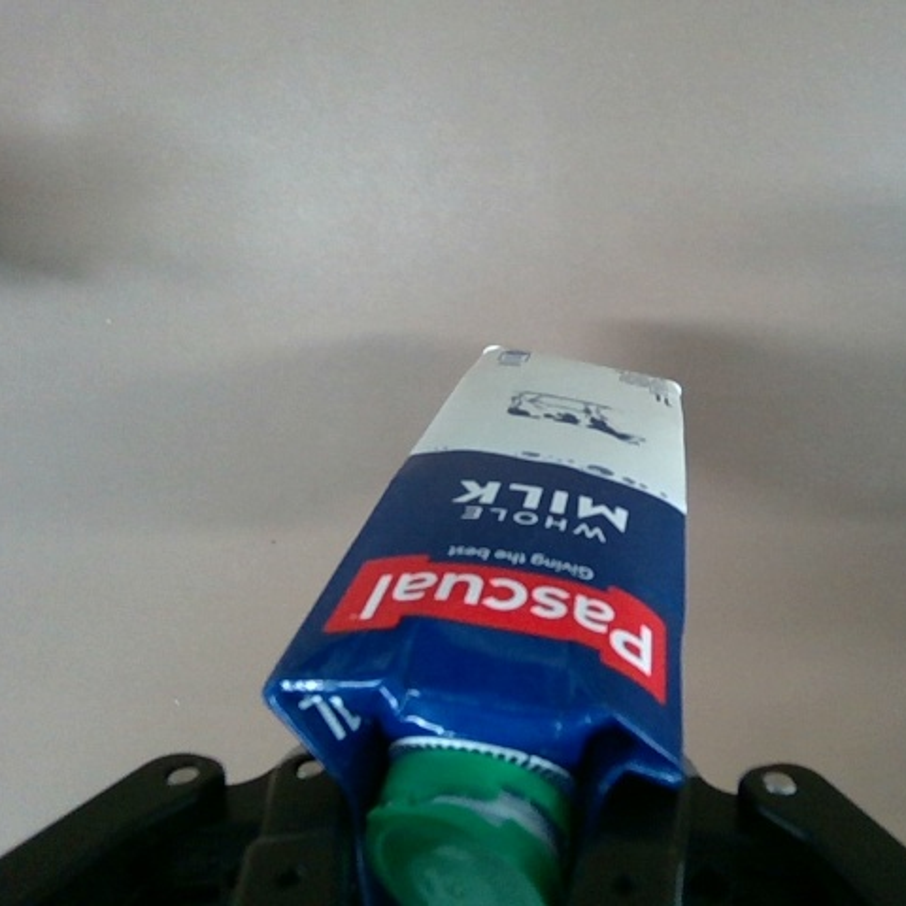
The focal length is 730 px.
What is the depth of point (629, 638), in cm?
11.1
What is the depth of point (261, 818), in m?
0.104
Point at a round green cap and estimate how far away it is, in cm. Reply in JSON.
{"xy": [467, 825], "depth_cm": 9.6}
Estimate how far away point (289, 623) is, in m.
0.478
